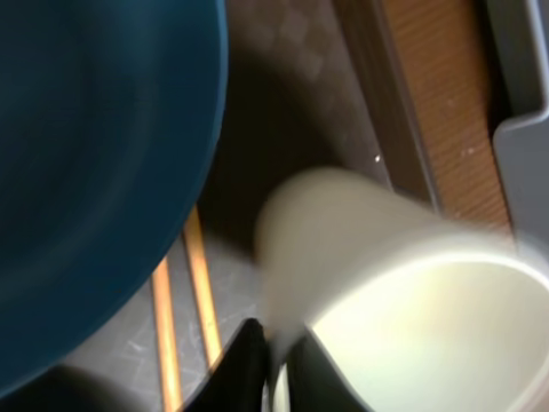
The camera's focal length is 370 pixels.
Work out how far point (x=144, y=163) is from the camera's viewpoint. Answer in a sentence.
I'd say 118 mm.
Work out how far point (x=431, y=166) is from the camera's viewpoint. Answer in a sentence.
I'd say 194 mm.
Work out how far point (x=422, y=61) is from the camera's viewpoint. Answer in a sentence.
I'd say 186 mm.
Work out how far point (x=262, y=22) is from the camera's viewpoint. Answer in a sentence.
I'd say 157 mm.
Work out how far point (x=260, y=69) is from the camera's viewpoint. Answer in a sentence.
I'd say 158 mm.
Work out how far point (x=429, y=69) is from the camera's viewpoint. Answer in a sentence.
I'd say 188 mm.
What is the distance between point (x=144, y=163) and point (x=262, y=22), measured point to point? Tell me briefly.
roughly 84 mm
